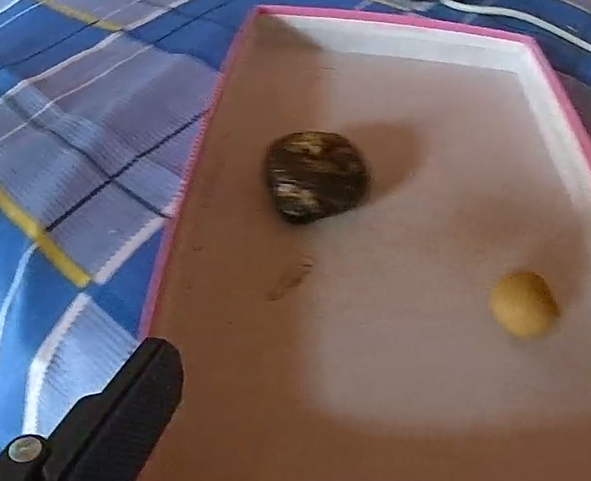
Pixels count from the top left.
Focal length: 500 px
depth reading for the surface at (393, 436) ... 163 millimetres.
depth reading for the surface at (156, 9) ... 370 millimetres.
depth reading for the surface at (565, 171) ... 239 millimetres.
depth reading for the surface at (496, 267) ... 207 millimetres.
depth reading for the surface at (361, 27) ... 302 millimetres.
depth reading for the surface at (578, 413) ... 163 millimetres.
